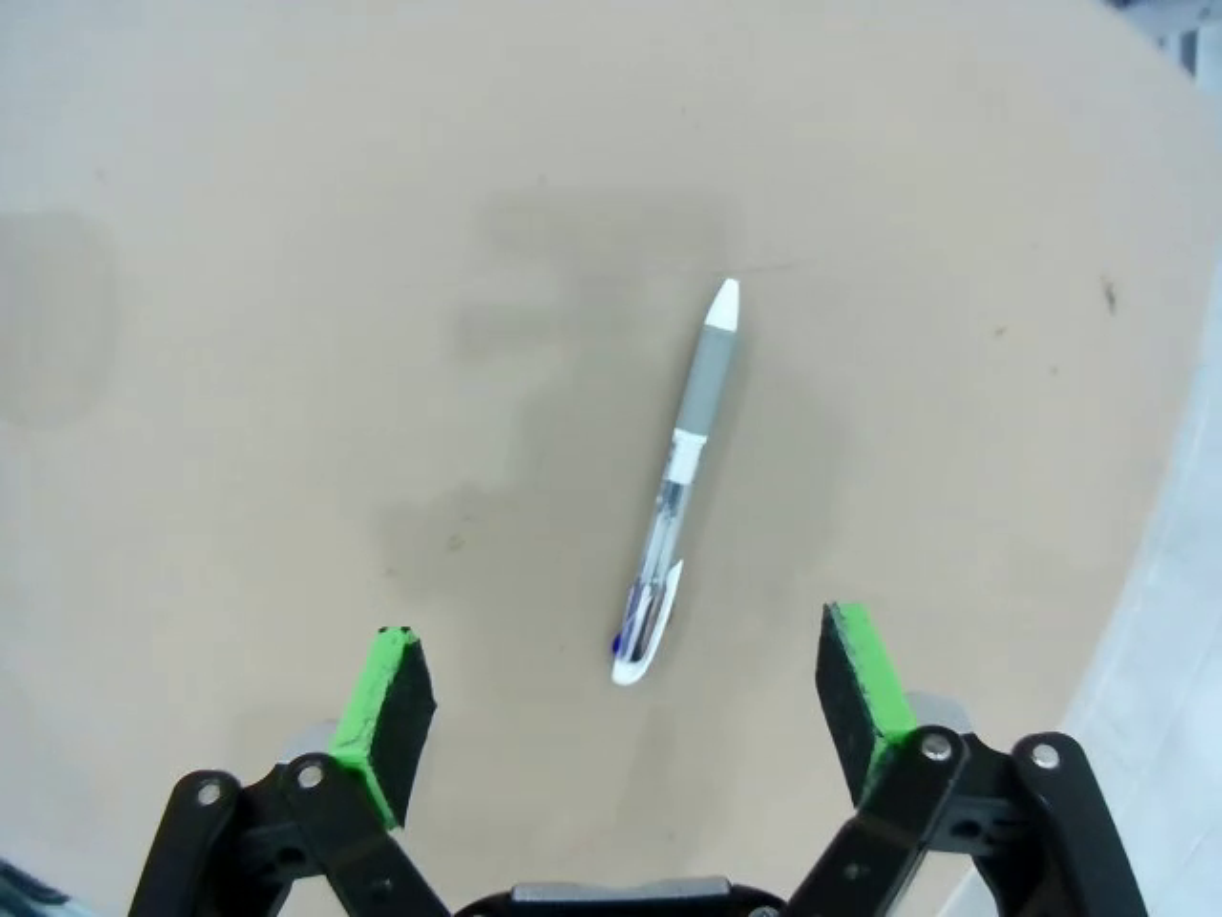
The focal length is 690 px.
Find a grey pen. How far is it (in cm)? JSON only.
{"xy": [652, 597], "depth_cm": 24.1}
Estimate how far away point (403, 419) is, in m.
0.218
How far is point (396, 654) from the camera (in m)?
0.120
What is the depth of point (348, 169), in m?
0.195
